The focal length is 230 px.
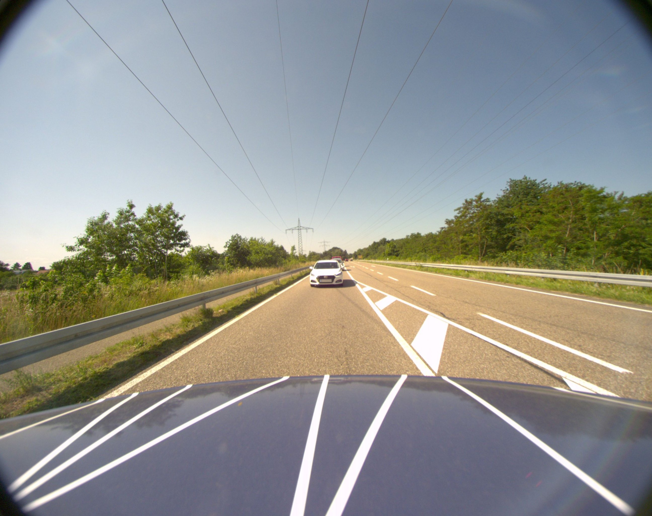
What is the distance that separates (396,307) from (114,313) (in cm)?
889

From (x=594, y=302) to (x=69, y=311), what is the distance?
50.7ft

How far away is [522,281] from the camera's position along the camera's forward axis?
10.9 m

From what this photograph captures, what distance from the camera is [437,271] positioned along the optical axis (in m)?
19.6

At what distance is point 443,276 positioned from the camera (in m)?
17.7

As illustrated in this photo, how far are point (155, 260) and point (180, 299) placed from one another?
651 inches

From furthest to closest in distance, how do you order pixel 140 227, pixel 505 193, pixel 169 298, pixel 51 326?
pixel 505 193 > pixel 140 227 > pixel 169 298 > pixel 51 326

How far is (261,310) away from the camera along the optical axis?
25.3 feet

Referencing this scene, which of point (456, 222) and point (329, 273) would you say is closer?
point (329, 273)

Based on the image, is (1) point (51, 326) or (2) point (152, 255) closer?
(1) point (51, 326)

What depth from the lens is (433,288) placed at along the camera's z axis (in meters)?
11.7

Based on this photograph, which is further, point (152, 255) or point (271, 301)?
point (152, 255)

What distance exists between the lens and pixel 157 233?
20419 mm

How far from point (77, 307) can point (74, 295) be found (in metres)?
0.35

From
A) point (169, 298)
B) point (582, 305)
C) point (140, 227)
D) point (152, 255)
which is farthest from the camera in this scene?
point (152, 255)

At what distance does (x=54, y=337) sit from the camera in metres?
5.52

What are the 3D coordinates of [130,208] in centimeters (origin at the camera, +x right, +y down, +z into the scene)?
(-1568, -412, 1823)

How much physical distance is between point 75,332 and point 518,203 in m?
36.5

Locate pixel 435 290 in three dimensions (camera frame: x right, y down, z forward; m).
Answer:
(5.13, 1.43, 10.82)

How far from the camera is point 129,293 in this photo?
8.49 m

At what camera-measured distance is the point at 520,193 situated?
26.1 metres

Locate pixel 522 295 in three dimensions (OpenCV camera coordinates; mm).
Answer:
(7571, 1339, 8899)

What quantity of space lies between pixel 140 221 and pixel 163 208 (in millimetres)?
2058
